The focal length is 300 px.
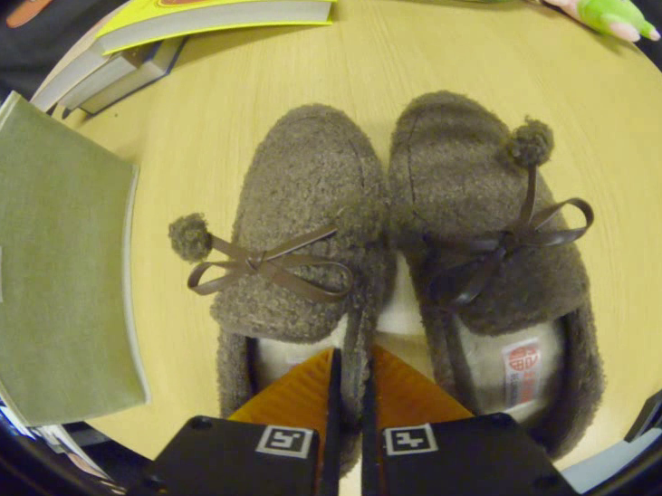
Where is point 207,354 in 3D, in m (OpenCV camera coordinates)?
(-0.093, 0.091, 0.196)

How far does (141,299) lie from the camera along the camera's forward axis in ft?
0.719

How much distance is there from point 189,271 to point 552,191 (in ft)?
0.887

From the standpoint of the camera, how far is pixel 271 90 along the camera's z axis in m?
0.223

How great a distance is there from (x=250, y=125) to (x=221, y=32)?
0.221m

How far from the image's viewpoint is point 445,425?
6.6cm

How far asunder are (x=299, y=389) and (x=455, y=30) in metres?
0.345

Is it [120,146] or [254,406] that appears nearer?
[254,406]

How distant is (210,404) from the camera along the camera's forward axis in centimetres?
19.0

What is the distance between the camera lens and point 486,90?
17.8cm

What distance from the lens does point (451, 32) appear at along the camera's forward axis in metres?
0.194

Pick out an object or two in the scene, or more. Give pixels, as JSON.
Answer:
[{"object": "grey-green fabric storage box", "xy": [49, 272]}, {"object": "light wooden desk", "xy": [629, 173]}]

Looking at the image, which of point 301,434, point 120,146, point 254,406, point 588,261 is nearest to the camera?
point 301,434

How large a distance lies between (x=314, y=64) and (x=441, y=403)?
289 mm

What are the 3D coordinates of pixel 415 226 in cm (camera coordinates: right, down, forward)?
(3.7, -1.1, 12.7)

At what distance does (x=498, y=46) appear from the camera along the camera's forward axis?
0.180m

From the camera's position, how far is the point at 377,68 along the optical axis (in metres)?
0.203

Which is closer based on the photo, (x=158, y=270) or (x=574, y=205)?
(x=574, y=205)
